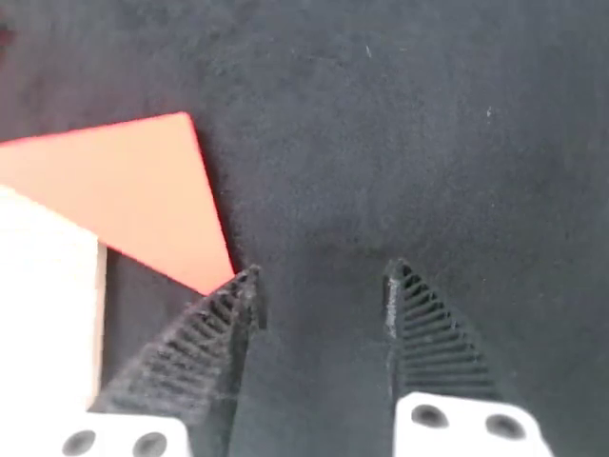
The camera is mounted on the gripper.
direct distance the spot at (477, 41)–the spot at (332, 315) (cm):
11.2
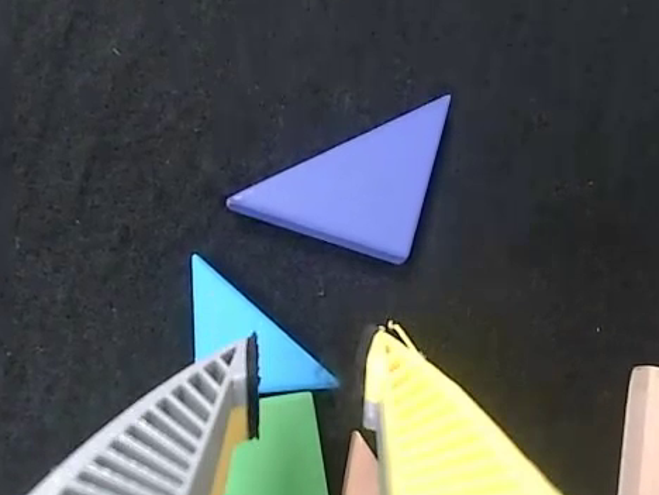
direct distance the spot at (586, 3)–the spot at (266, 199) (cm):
11.4
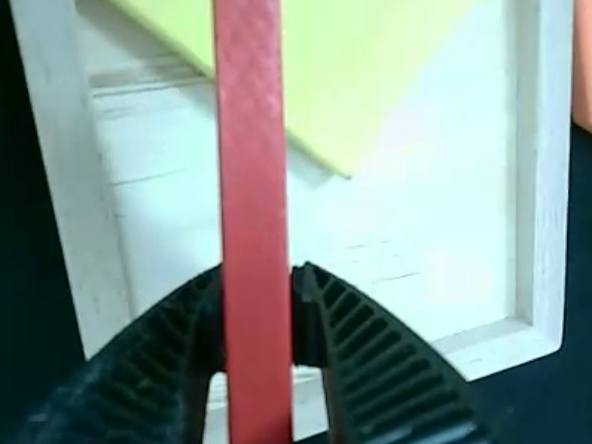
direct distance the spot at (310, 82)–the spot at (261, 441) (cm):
7.7
